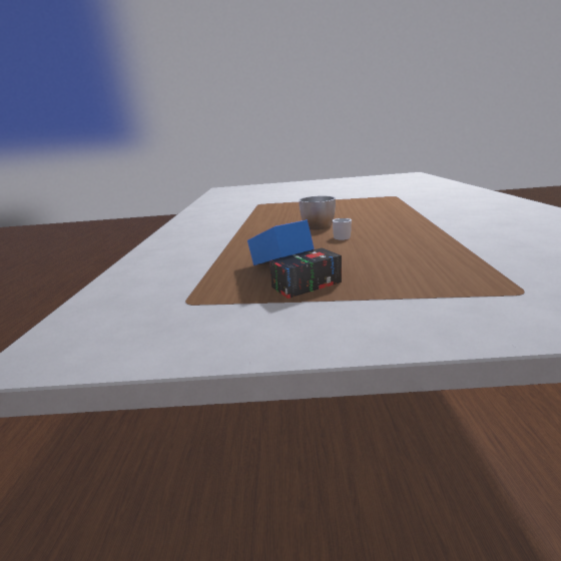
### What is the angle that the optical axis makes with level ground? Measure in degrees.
22

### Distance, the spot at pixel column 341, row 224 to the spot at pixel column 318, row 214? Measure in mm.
80

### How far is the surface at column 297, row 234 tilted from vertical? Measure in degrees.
22

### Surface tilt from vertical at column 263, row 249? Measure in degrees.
0

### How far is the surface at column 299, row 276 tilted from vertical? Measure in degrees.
0

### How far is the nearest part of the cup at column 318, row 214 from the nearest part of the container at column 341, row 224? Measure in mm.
47

